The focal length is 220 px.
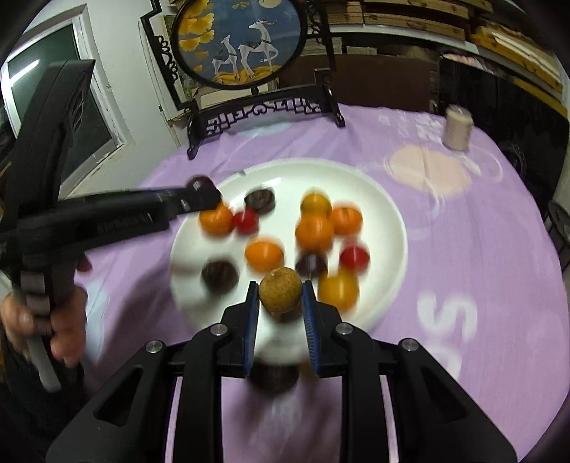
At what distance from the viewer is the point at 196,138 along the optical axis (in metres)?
0.498

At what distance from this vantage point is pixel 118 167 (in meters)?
0.996

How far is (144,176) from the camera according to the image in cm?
116.5

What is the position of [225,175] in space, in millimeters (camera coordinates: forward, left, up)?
(384, 105, 106)

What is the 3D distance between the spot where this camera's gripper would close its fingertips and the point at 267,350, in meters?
0.060

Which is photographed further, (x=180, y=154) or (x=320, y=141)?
(x=180, y=154)

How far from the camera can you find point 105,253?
0.304 m

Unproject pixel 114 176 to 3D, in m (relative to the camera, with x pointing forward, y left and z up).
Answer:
(0.985, 0.994, 0.337)

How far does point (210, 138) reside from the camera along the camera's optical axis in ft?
1.753

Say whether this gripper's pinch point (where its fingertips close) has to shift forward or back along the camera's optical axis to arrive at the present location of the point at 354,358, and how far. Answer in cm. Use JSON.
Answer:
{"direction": "back", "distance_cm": 6.9}

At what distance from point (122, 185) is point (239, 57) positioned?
3.676 feet

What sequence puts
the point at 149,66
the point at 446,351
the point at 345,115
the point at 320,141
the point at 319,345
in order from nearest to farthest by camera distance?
the point at 319,345 < the point at 446,351 < the point at 320,141 < the point at 345,115 < the point at 149,66

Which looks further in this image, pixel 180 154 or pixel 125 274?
pixel 180 154

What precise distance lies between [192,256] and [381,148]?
366 mm

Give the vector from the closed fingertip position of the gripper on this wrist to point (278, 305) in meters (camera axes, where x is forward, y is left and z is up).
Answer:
(-0.020, 0.003, -0.001)

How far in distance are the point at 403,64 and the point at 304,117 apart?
745 mm

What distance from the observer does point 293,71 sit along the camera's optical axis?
951 millimetres

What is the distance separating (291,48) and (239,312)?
1.733 ft

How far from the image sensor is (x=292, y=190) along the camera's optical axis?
0.974 ft

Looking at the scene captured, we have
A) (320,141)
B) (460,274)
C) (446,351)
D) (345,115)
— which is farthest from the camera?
(345,115)

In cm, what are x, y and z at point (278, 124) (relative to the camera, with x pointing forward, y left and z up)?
(52.0, 0.9, 28.0)

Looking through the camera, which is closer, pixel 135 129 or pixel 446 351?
pixel 446 351

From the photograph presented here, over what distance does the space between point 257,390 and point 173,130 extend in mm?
1555

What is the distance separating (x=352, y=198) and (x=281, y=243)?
10.5 centimetres

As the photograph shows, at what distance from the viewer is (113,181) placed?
39.00 inches

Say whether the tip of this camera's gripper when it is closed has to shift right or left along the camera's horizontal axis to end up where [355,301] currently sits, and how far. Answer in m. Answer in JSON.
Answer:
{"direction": "right", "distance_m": 0.057}

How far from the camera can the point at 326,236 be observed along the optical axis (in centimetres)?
20.5
